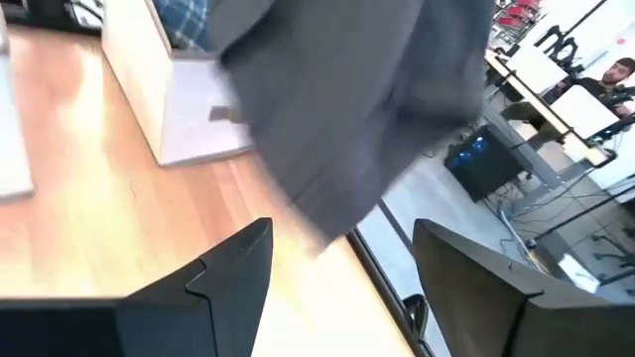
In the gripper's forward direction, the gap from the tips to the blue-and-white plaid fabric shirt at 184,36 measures 33.7 cm.
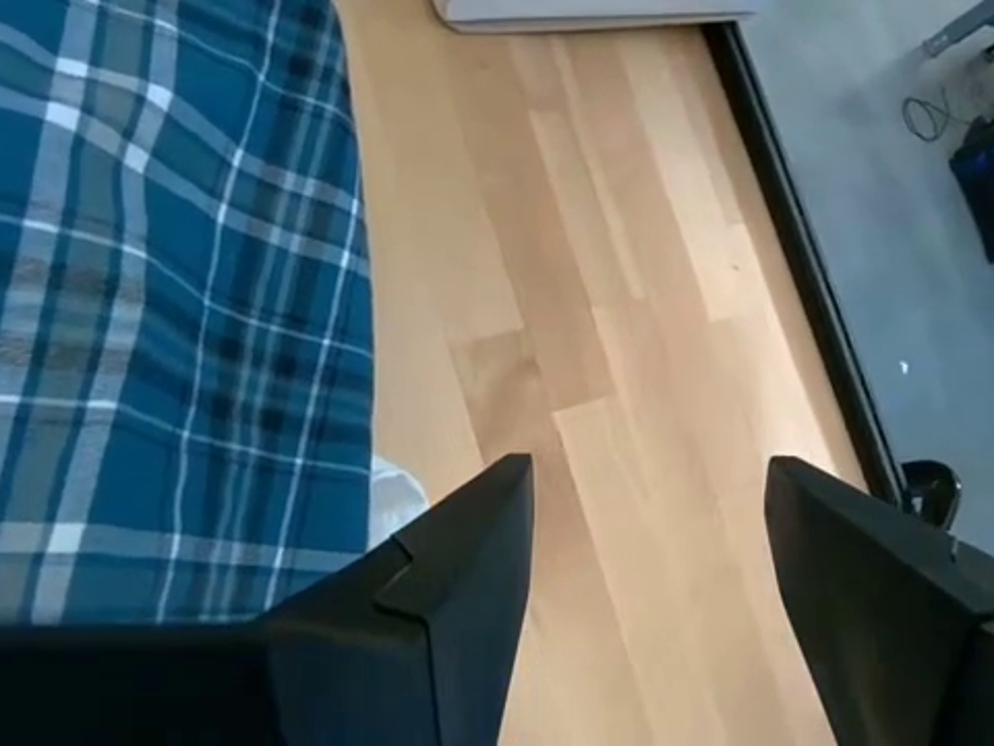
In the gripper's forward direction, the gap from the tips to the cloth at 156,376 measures 6.1 cm.
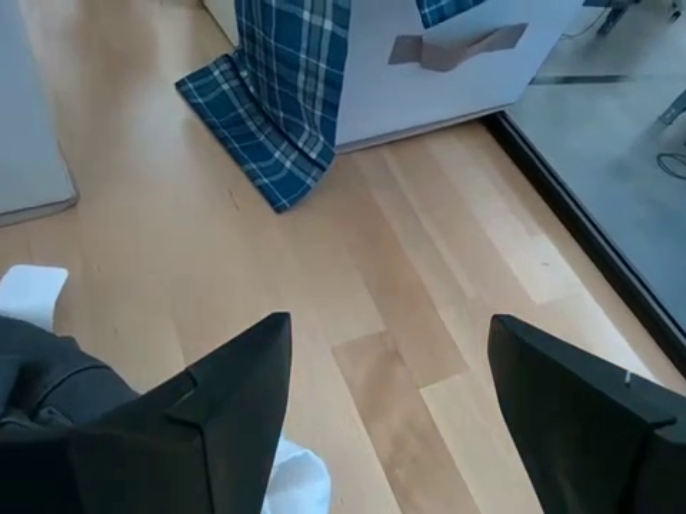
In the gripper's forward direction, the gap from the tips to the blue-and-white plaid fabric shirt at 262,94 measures 31.9 cm.
